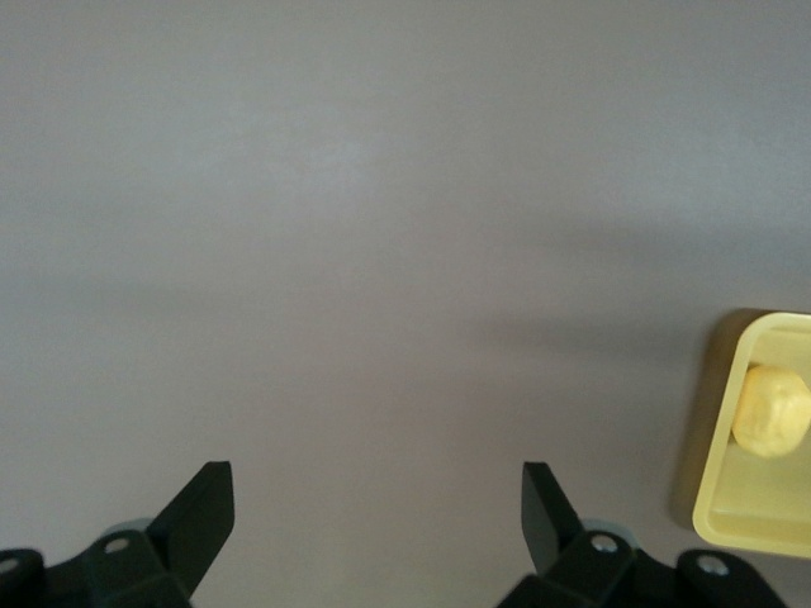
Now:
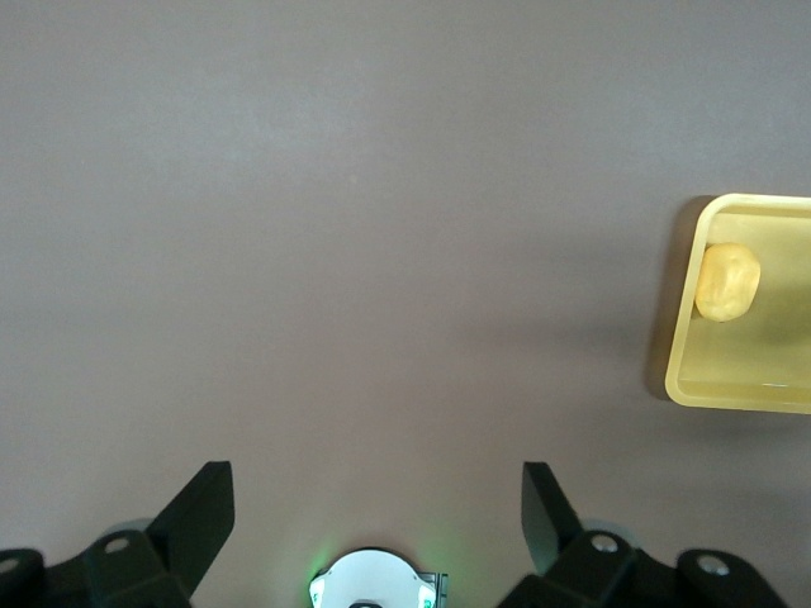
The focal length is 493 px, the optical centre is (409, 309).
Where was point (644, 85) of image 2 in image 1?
[683, 180]
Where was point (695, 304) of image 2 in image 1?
[732, 432]
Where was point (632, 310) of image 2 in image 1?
[657, 431]
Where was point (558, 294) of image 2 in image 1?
[571, 407]
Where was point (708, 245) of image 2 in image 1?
[752, 365]
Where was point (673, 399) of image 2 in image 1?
[701, 536]
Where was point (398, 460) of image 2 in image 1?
[383, 569]
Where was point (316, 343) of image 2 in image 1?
[297, 439]
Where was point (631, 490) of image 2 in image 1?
out of view
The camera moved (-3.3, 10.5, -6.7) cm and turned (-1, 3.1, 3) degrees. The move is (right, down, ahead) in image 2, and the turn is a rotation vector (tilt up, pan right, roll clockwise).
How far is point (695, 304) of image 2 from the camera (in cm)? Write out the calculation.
Match in image 1: (732, 432)
Lens distortion: small
With the camera's turn undone = (732, 432) rotated by (1, -3.1, -3) degrees = (699, 403)
Disparity in y = 403 - 304 = 99 px
Pixels from centre = 403 - 309 = 94 px
Depth = (focal length · move down - pixels from centre · move ahead) / disparity = (493 · 10.5 - 94 · (-6.7)) / 99 = (5176.5 - (-629.8)) / 99 = 5806.3 / 99 = 58.6 cm
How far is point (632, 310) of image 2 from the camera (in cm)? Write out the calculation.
Match in image 1: (657, 431)
Lens distortion: small
With the camera's turn undone = (657, 431) rotated by (1, -3.1, -3) degrees = (629, 407)
Disparity in y = 407 - 310 = 97 px
Pixels from centre = 407 - 309 = 98 px
Depth = (focal length · move down - pixels from centre · move ahead) / disparity = (493 · 10.5 - 98 · (-6.7)) / 97 = (5176.5 - (-656.6)) / 97 = 5833.1 / 97 = 60.1 cm
